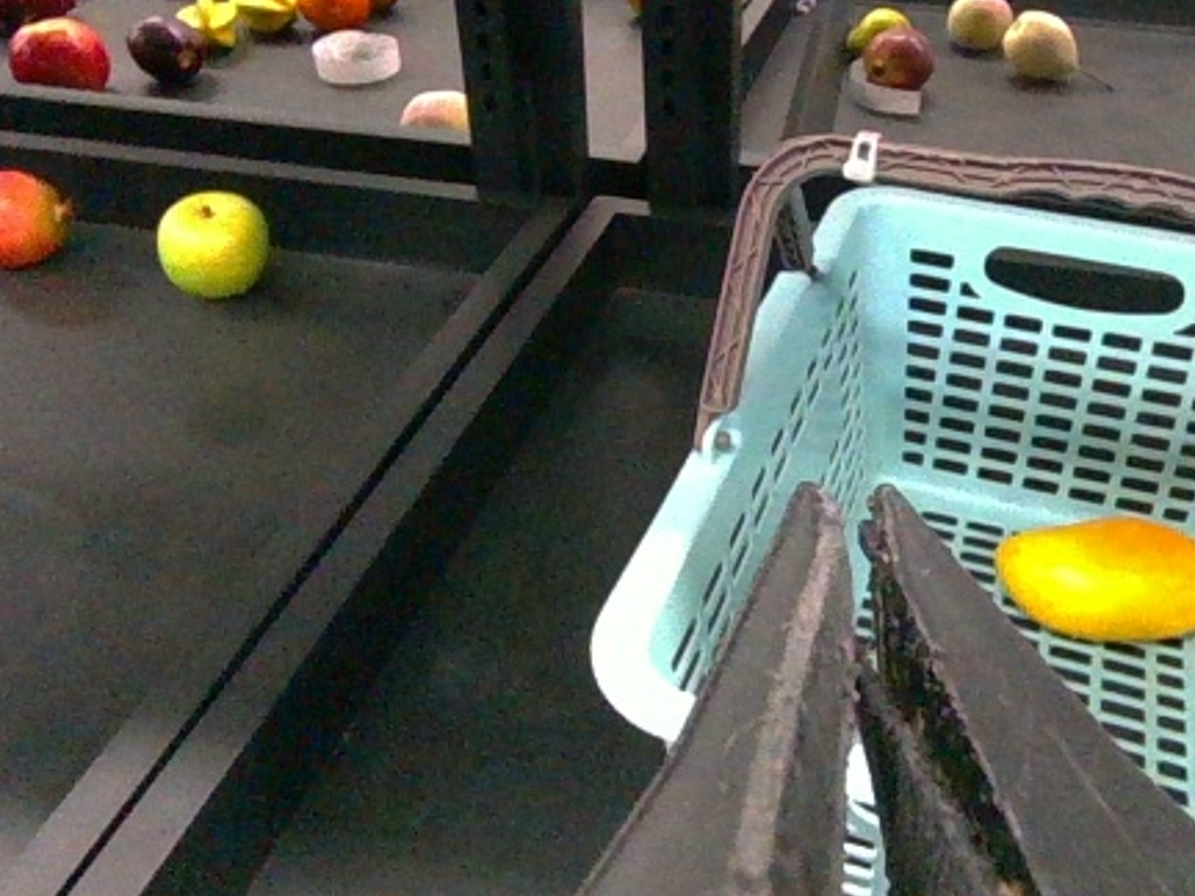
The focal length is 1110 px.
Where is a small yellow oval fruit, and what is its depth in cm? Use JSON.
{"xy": [1118, 576], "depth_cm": 56.8}
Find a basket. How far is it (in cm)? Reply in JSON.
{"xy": [1013, 366], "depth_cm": 64.1}
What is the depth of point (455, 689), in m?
0.563
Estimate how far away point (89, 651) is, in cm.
57.8
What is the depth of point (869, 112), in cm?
124.7
